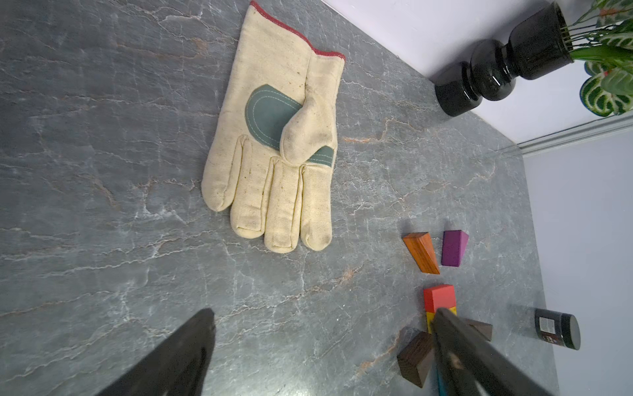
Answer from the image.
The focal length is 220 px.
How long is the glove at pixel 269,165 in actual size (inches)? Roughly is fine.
Estimated 9 inches.
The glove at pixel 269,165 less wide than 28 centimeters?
yes
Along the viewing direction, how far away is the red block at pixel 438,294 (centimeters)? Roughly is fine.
About 34 centimeters.
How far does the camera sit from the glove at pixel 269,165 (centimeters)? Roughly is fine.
23 centimeters.
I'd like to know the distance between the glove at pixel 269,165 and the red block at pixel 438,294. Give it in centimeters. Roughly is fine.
About 31 centimeters, straight-line.
